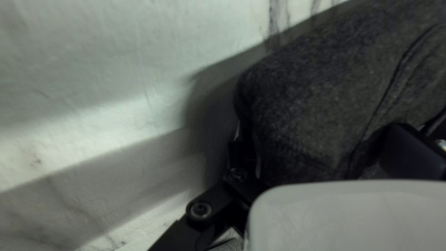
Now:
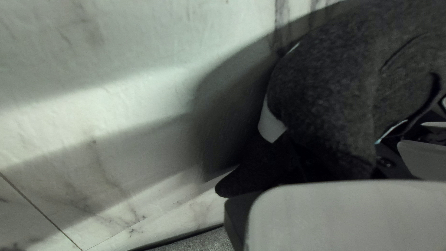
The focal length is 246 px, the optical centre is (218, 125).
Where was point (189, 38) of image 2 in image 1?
[157, 28]
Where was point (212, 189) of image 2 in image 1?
hidden
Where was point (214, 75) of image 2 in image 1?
[195, 76]
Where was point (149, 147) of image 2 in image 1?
[119, 165]
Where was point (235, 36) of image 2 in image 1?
[219, 27]
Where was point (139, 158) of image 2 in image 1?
[107, 178]
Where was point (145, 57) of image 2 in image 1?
[96, 51]
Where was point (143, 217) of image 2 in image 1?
[123, 243]
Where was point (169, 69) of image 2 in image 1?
[133, 68]
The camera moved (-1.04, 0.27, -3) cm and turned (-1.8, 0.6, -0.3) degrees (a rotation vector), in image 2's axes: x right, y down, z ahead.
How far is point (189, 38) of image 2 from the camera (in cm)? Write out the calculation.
Same point in image 1: (157, 28)
Lens distortion: small
Corrected for the turn = (157, 28) rotated by (1.8, -0.6, 0.3) degrees = (154, 18)
Disparity in x = 154 - 189 = -35 px
Pixels from centre = 154 - 218 = -64 px
Depth = (focal length * move right - pixels from centre * move ahead) / disparity = (246 * (-1.04) - (-64) * (-3)) / (-35) = (-255.84 - 192) / (-35) = -447.84 / (-35) = 12.8 cm
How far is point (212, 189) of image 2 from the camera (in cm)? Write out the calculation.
Same point in image 1: hidden, so can't triangulate
Estimated depth: about 29.1 cm
